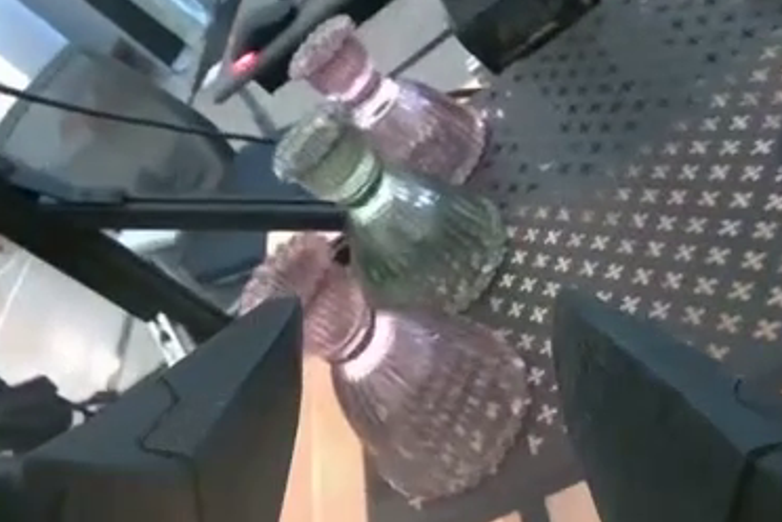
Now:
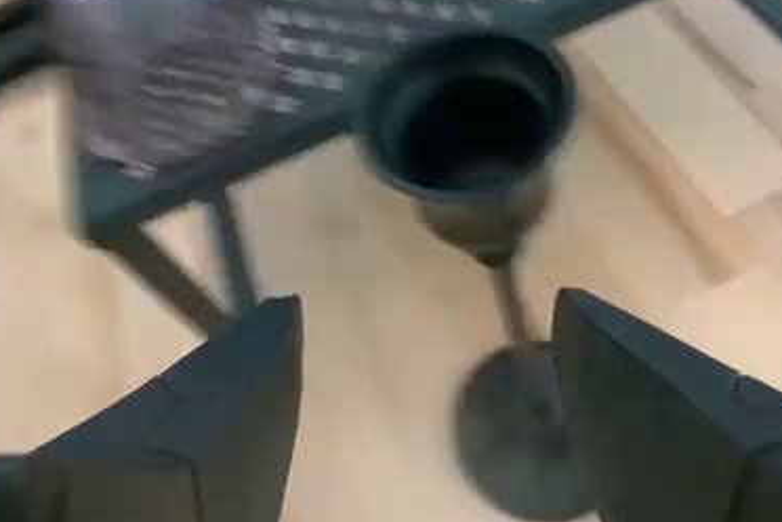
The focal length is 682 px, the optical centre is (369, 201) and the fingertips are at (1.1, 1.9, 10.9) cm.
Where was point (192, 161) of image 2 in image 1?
[464, 493]
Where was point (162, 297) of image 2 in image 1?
out of view
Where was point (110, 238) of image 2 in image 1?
out of view
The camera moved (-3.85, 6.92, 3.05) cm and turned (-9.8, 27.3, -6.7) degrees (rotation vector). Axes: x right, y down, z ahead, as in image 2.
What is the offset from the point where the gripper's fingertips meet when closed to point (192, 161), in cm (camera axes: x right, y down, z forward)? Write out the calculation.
In image 1: (464, 493)
Lens distortion: small
Without the rotation = (464, 493) rotated by (9.8, -27.3, 6.7) degrees = (104, 364)
Shift in y = 364 - 161 = 203 px
Pixels from centre = 364 - 201 = 163 px
Depth = (focal length · move down - pixels from centre · move ahead) / shift = (682 · 6.92 - 163 · 3.05) / 203 = (4719.44 - 497.15) / 203 = 4222.29 / 203 = 20.8 cm
Right of the camera = (x - centre x) · depth / focal length = (192 - 369) · 20.8 / 682 = -5.4 cm
Down from the camera = (y - centre y) · depth / focal length = (161 - 201) · 20.8 / 682 = -1.2 cm
Offset = (right, down, depth) - fingertips = (-5.4, -1.2, 20.8) - (1.1, 1.9, 10.9) = (-6.5, -3.1, 9.9) cm
Between the fingers? no
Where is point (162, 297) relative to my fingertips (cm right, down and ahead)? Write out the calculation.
In image 1: out of view, so can't triangulate
Estimated depth ≈ 23.7 cm
Right of the camera = (x - centre x) · depth / focal length = (162 - 369) · 23.7 / 682 = -7.2 cm
Down from the camera = (y - centre y) · depth / focal length = (297 - 201) · 23.7 / 682 = 3.3 cm
Offset = (right, down, depth) - fingertips = (-7.2, 3.3, 23.7) - (1.1, 1.9, 10.9) = (-8.3, 1.4, 12.8) cm
Between the fingers? no
